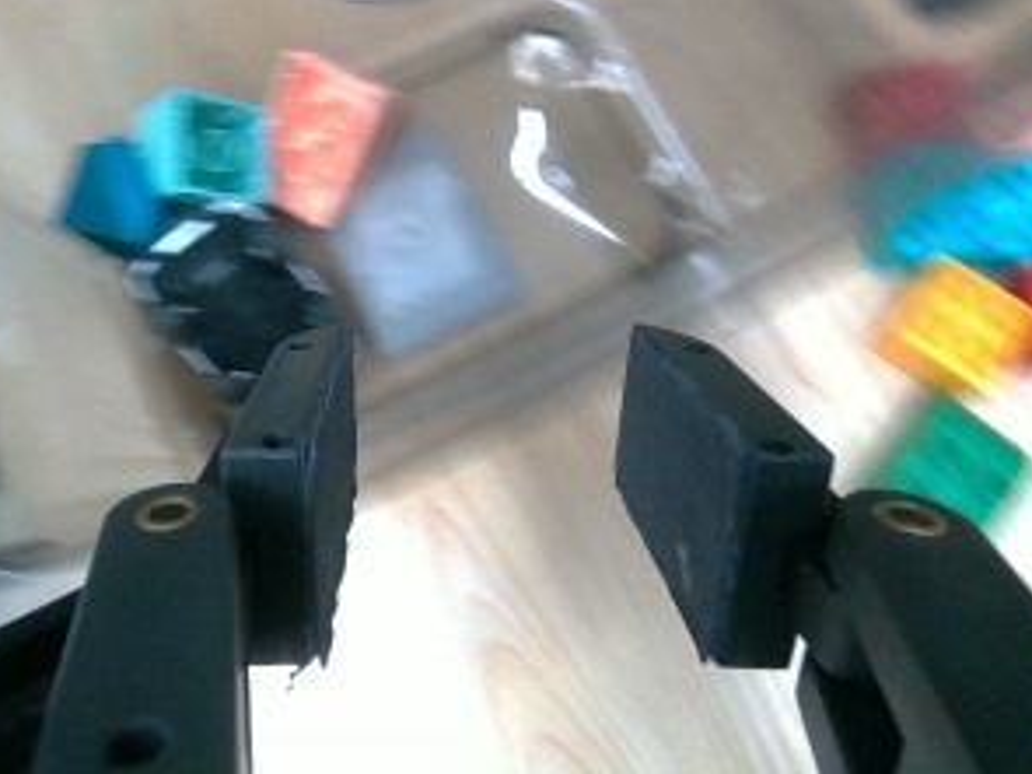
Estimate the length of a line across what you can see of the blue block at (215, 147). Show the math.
Real span ≈ 3.6 cm
Endpoints: (145, 147), (264, 147)
Span in the image = 264 − 145 = 119 px
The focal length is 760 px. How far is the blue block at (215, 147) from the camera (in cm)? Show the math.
Depth = focal length × real span ÷ span in the image = 760 × 3.6 ÷ 119 = 23.0 cm
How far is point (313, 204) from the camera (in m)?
0.258
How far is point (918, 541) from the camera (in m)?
0.066
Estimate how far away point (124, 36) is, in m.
0.289
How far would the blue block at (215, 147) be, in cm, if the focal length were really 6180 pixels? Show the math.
Depth = focal length × real span ÷ span in the image = 6180 × 3.6 ÷ 119 = 187.0 cm
